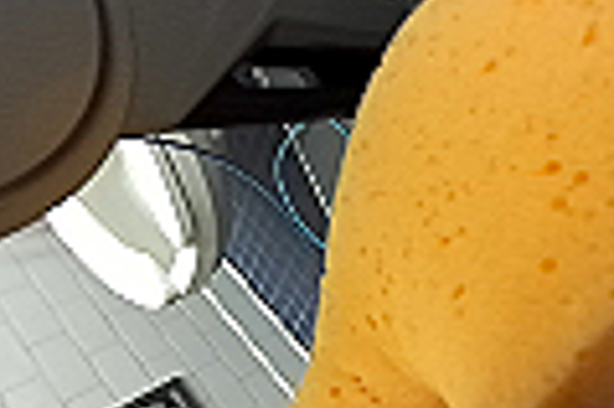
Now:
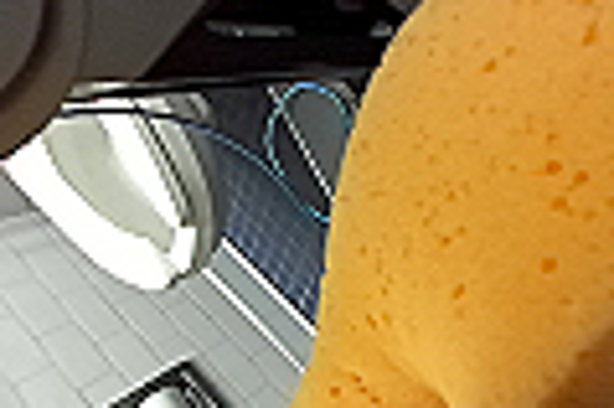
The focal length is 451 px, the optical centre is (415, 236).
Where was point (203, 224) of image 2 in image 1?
[206, 245]
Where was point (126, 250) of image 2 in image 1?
[127, 265]
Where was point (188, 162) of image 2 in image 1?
[197, 184]
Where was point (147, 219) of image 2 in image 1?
[151, 237]
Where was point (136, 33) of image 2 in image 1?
[171, 86]
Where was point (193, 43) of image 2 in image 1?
[220, 91]
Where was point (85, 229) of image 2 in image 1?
[88, 242]
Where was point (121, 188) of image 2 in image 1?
[128, 204]
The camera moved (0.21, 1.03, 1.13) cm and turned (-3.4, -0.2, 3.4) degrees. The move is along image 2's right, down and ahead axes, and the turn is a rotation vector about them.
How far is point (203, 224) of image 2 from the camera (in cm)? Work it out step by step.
Same point in image 1: (206, 245)
Lens distortion: small
With the camera's turn undone = (206, 245) rotated by (3.4, 0.2, -3.4) degrees = (208, 231)
Parallax in y = 231 - 224 = 7 px, too small to triangulate
Depth ≈ 68.1 cm
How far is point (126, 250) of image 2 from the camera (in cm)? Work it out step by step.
Same point in image 1: (127, 265)
Lens distortion: small
With the camera's turn undone = (127, 265) rotated by (3.4, 0.2, -3.4) degrees = (132, 255)
Parallax in x = 132 - 126 = 6 px, too small to triangulate
Depth ≈ 77.2 cm
